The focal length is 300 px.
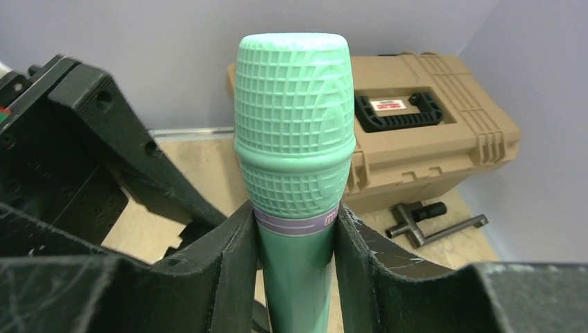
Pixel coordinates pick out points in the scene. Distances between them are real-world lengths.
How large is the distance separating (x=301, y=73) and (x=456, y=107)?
0.459m

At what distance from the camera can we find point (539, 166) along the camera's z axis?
53.8cm

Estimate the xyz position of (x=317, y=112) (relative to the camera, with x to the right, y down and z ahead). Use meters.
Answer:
(0.005, -0.017, 0.086)

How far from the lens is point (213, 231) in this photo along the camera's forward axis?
10.0 cm

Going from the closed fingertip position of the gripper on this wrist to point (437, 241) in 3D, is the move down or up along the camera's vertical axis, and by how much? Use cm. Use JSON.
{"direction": "down", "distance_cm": 11.0}

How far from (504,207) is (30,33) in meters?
0.853

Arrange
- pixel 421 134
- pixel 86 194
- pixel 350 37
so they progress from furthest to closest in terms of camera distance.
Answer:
pixel 350 37
pixel 421 134
pixel 86 194

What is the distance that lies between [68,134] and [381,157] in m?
0.318

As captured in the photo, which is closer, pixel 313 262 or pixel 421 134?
pixel 313 262

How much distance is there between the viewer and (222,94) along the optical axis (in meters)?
0.595

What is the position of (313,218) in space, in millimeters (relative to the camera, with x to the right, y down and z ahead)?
(5, 17, 109)

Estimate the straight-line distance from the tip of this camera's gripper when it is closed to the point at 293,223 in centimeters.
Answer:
4.1

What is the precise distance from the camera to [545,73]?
51.8 cm

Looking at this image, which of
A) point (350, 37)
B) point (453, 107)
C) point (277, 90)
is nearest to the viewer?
point (277, 90)

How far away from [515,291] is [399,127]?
0.403 meters

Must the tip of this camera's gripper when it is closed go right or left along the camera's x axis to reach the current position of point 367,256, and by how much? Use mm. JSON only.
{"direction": "right", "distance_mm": 20}

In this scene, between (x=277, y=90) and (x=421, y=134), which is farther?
(x=421, y=134)

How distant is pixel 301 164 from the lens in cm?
9.1

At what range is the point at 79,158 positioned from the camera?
13.6 cm

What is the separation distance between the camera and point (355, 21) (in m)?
0.535

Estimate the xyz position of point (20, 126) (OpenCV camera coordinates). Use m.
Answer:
(-0.098, -0.015, 0.104)

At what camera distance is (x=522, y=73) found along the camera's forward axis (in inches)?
21.77

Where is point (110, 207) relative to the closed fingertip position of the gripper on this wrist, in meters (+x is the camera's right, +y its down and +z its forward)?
(-0.105, -0.005, 0.020)

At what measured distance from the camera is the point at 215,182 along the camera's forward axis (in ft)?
1.763

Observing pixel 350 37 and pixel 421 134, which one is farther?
pixel 350 37

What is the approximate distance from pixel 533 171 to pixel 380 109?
342mm

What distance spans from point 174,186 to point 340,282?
3.63 inches
